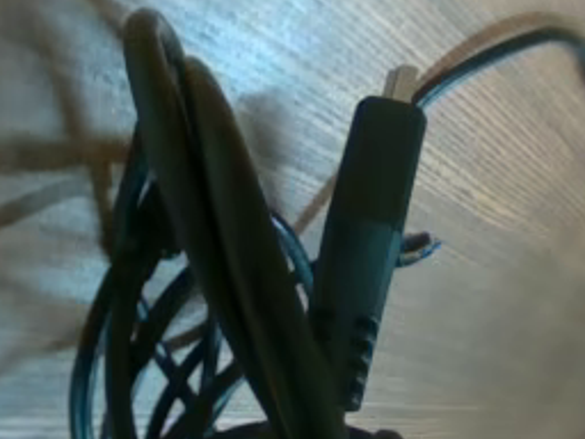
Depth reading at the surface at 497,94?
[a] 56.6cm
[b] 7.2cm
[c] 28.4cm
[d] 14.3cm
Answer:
c
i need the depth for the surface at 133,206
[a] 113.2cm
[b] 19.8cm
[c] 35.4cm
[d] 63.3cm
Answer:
b
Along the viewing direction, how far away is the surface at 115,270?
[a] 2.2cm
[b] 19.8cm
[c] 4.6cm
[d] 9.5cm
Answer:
b
